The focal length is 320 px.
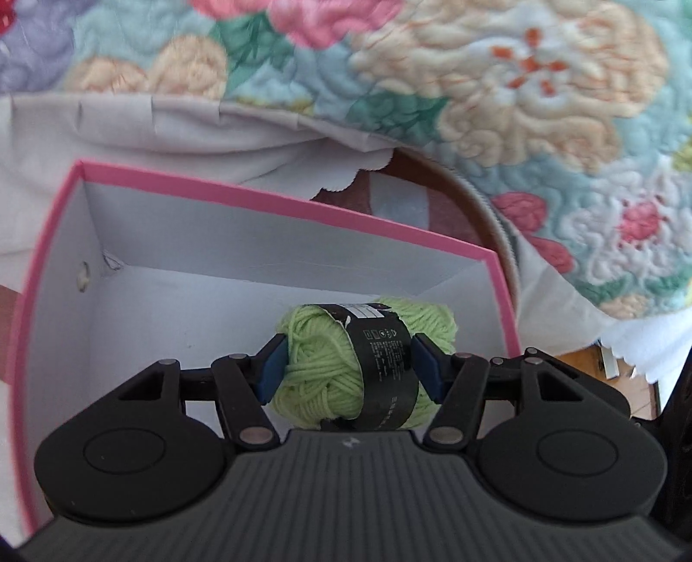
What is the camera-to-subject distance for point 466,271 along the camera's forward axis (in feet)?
0.80

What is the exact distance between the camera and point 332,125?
0.651 feet

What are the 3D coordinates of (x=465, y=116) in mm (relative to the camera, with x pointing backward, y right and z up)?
(-161, 67, 86)

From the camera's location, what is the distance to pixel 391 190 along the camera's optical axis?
11.47 inches

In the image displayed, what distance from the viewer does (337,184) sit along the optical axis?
251 mm

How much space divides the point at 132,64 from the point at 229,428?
194 mm

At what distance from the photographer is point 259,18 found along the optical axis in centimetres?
13.4

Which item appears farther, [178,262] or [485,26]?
[178,262]

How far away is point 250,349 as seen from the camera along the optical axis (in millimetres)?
217

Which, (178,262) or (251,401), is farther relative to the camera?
(178,262)

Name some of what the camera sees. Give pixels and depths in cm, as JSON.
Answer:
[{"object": "light green yarn ball", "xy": [320, 371], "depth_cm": 12.7}, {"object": "open pink box", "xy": [285, 202], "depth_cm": 16.1}, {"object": "flowered quilt", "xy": [519, 87], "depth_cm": 13.0}, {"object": "pale grey cloth", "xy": [129, 129], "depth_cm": 15.4}]

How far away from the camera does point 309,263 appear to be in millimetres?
214

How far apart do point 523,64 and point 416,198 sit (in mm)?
166

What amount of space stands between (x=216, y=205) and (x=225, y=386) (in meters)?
0.10

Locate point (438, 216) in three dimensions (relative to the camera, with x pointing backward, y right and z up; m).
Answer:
(-0.271, 0.078, 0.044)

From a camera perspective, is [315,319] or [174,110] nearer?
[315,319]

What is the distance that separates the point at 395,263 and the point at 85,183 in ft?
0.65

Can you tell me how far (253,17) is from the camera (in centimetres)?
13.4
